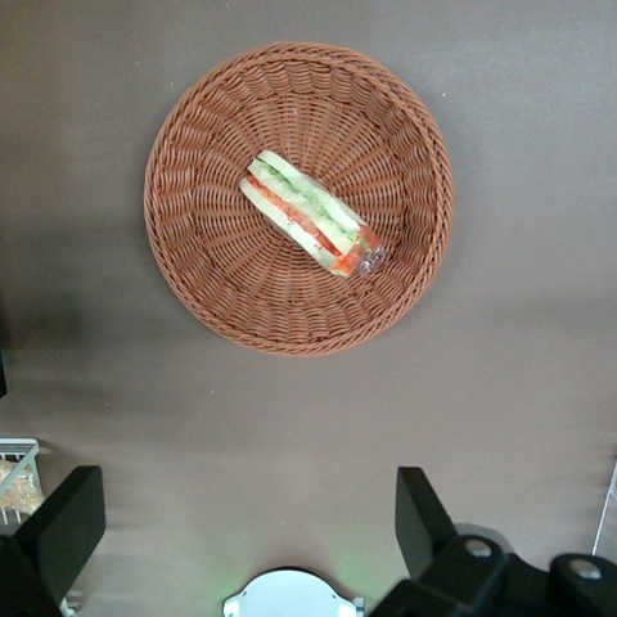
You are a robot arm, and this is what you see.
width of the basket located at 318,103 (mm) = 289
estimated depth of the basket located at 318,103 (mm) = 478
